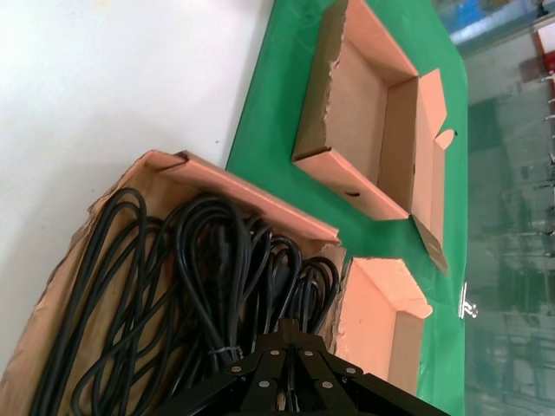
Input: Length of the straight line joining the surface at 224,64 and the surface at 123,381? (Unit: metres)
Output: Around 0.293 meters.
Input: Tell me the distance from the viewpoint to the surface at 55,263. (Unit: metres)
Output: Around 0.215 meters.
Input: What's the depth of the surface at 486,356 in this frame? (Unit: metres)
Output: Around 2.599 meters.
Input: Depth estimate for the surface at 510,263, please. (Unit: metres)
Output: Around 3.325 meters.
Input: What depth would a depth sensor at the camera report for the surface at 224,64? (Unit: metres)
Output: Around 0.345 meters.
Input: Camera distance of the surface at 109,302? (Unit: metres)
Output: Around 0.227 meters.
